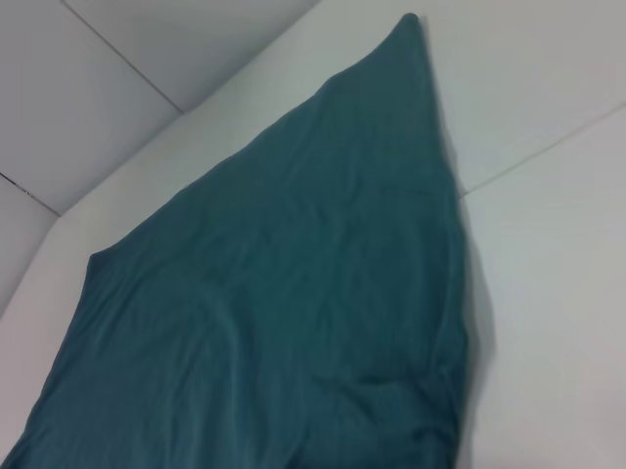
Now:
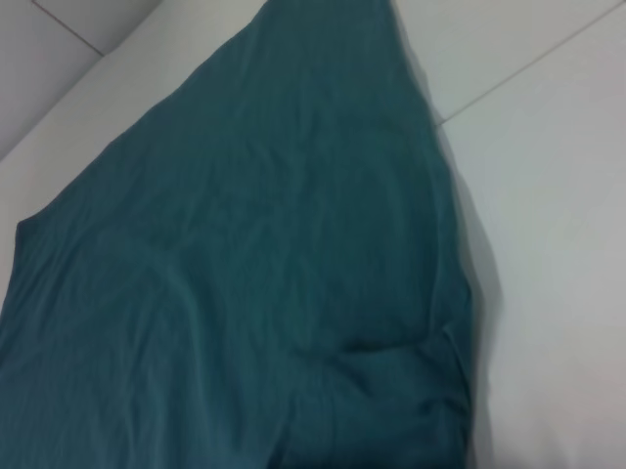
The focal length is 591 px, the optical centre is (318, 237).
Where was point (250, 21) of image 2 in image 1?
[314, 93]
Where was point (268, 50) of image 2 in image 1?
[325, 120]
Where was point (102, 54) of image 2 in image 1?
[182, 112]
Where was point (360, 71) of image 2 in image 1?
[401, 145]
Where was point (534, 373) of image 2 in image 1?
[513, 413]
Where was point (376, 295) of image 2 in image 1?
[390, 338]
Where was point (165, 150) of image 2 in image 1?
[227, 201]
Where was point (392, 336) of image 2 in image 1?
[399, 374]
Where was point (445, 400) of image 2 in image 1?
[436, 430]
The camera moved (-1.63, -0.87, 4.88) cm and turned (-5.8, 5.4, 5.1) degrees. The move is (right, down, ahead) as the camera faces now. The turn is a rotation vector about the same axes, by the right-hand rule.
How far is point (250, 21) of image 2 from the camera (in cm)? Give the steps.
In image 1: (314, 93)
Lens distortion: small
With the camera's turn undone = (314, 93) rotated by (5.8, -5.4, -5.1) degrees = (241, 30)
Disparity in x = 241 − 250 = -9 px, too small to triangulate
Depth by eye ≈ 59.3 cm
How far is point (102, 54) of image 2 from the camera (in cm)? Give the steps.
In image 1: (182, 112)
Lens distortion: small
With the camera's turn undone = (182, 112) rotated by (5.8, -5.4, -5.1) degrees = (103, 59)
Disparity in y = 59 − 54 = 5 px, too small to triangulate
Depth by eye ≈ 91.8 cm
